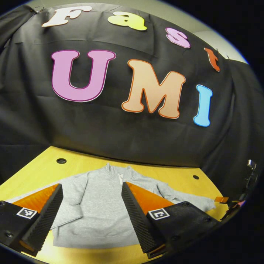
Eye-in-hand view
- The yellow wooden table at (80, 165) nearer to the lens than the grey sweatshirt at (94, 206)? Return a boolean.
- false
- Any idea how far the yellow wooden table at (80, 165) is from the spot at (62, 47)?
- The direct distance between the yellow wooden table at (80, 165) and the spot at (62, 47) works out to 73.2 cm.
- what is distance of the spot at (60, 121) to the camera
- The range from the camera to the spot at (60, 121) is 52.1 cm.
- The spot at (115, 166) — depth?
- The photo places the spot at (115, 166) at a depth of 57.8 cm.
- Is the spot at (173, 75) or is the spot at (90, 61) the farther one from the camera?
- Of the pair the spot at (173, 75) and the spot at (90, 61), the one farther out is the spot at (173, 75).
- Estimate how far the spot at (60, 121) lies from the grey sweatshirt at (94, 206) in the physical scene.
- The direct distance between the grey sweatshirt at (94, 206) and the spot at (60, 121) works out to 48.7 cm.
- How far away from the viewer does the spot at (62, 47) sit?
- Looking through the camera, the spot at (62, 47) is about 39.8 cm away.
